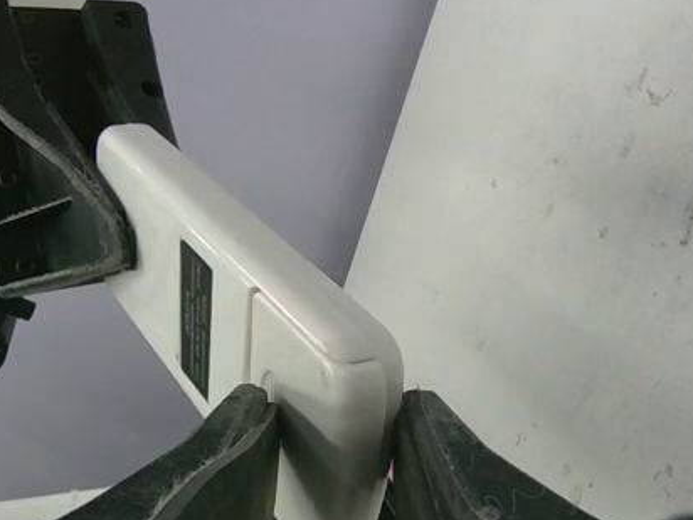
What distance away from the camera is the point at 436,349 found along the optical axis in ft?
1.83

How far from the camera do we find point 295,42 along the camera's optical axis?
738mm

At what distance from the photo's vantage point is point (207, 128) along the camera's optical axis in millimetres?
738

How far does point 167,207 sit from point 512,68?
1.429 ft

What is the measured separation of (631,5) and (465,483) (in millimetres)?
422

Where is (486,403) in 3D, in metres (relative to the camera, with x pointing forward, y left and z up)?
(0.478, -0.093, -0.095)

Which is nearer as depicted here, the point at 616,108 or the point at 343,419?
the point at 343,419

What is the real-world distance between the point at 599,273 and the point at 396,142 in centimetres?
36.8

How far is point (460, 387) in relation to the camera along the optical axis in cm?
51.3

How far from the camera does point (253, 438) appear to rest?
0.11 metres

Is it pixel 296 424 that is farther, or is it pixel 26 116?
pixel 26 116

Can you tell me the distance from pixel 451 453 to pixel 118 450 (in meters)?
0.77

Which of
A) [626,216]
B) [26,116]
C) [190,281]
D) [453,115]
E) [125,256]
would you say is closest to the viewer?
[190,281]

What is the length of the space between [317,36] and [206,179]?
1.943ft

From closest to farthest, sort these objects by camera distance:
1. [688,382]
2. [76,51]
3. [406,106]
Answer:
[76,51] < [688,382] < [406,106]

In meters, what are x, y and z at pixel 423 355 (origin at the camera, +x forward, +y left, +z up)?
(0.575, -0.061, -0.076)

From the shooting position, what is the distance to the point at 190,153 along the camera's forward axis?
29.13 inches

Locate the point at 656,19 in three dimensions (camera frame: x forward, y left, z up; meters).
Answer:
(0.415, -0.174, 0.134)

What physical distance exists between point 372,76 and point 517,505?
2.360 ft

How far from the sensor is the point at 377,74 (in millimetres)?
768

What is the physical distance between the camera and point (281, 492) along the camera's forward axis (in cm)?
15.1

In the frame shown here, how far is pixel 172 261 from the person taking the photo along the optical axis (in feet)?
0.59

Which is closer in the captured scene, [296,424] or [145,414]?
[296,424]
